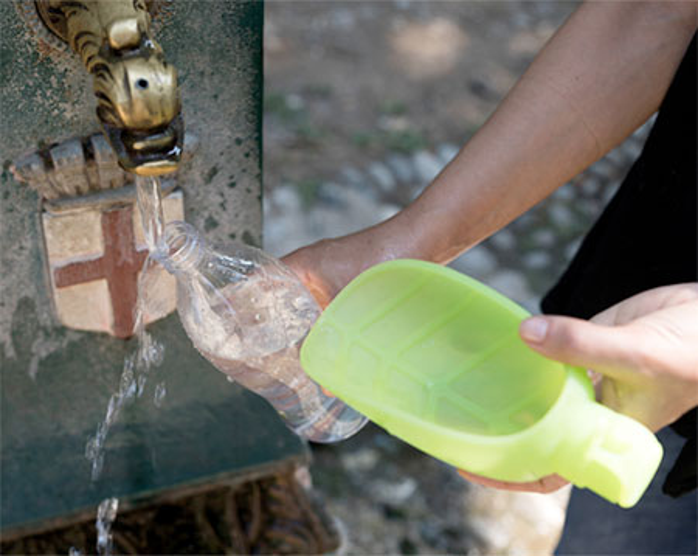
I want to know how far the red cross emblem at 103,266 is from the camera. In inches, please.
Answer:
approx. 35.0 inches
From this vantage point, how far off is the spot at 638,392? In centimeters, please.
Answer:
approx. 73.1 centimeters
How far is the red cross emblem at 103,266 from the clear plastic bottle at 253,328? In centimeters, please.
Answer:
approx. 10.6 centimeters
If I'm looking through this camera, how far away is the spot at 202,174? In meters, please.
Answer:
approx. 0.894 meters
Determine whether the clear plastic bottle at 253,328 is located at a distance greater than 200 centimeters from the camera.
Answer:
nope
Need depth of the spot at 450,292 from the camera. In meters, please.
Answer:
approx. 0.762 meters
